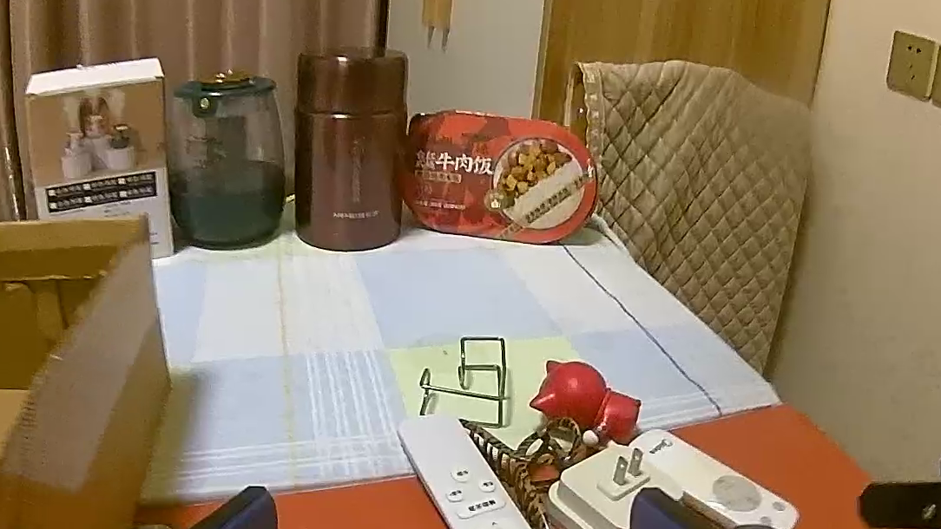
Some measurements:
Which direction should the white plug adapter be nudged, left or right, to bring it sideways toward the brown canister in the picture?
Left.

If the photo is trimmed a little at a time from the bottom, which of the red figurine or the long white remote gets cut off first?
The long white remote.

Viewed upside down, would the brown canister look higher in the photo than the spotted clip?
No.

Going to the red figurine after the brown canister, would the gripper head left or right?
Right.

